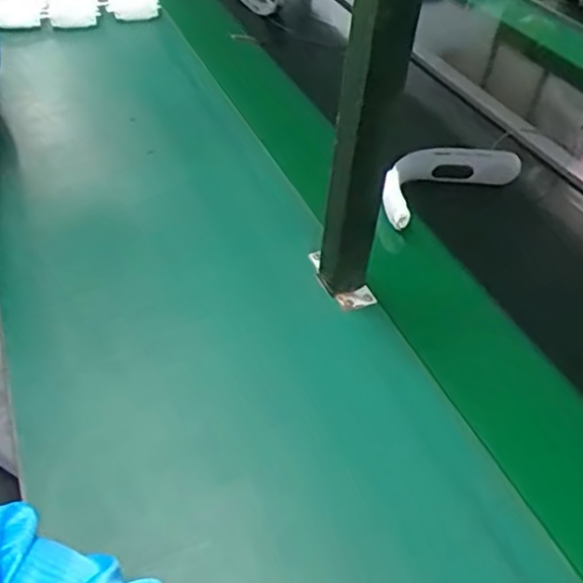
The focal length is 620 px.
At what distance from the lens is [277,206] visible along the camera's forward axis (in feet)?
3.58

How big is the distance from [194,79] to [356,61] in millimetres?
575

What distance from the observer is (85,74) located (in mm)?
1074

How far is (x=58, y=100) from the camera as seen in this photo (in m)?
1.02

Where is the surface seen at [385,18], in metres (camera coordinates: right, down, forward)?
(0.077, -0.224, 0.509)

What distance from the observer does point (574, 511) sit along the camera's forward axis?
57.3 cm

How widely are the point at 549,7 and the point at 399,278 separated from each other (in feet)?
3.95

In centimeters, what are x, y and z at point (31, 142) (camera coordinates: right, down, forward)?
(-40.0, -22.8, 95.2)

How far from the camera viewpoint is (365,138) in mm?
588

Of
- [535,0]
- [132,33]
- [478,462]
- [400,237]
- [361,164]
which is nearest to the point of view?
[478,462]

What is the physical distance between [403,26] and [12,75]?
814 millimetres

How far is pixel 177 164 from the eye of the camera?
1014 mm

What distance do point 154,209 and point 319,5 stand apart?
1577 millimetres

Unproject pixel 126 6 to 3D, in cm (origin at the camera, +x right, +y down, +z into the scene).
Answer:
(-35.7, -61.5, 134.0)

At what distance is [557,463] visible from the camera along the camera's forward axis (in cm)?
57.9

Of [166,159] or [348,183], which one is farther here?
[166,159]

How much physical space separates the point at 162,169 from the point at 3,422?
0.48 m

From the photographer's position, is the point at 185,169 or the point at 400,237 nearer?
the point at 400,237

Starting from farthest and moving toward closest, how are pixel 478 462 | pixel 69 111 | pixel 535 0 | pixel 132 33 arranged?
1. pixel 535 0
2. pixel 132 33
3. pixel 69 111
4. pixel 478 462

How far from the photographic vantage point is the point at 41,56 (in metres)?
1.14

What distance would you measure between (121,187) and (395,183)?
1.466ft

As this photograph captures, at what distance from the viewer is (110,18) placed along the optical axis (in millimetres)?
1273
